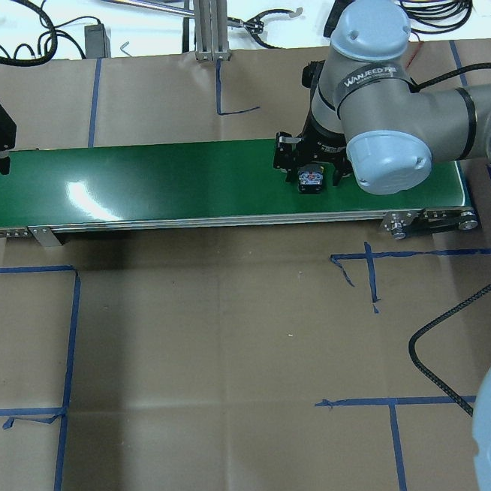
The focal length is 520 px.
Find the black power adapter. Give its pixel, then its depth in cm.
(97, 40), 121.2 cm
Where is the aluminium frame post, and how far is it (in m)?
(210, 16), 0.975 m
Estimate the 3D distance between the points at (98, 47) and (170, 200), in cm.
55.2
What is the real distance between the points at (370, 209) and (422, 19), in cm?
61.7
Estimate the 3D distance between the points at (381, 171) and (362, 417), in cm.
40.6
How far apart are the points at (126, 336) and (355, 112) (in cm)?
49.3
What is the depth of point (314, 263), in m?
0.88
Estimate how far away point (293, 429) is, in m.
0.77
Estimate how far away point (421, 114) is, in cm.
51.8
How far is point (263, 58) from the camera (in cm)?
106.0
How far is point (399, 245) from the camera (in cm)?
87.6
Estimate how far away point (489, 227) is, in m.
0.88
